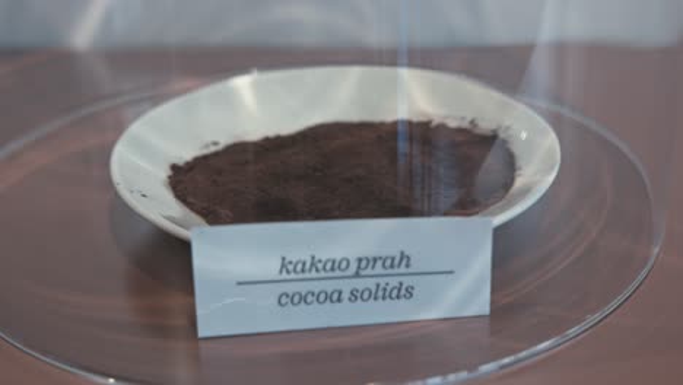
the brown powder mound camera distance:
0.450 m
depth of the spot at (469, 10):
0.571 m
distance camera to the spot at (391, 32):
0.539 m
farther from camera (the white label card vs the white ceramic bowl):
the white ceramic bowl
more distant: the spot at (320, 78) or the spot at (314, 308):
the spot at (320, 78)
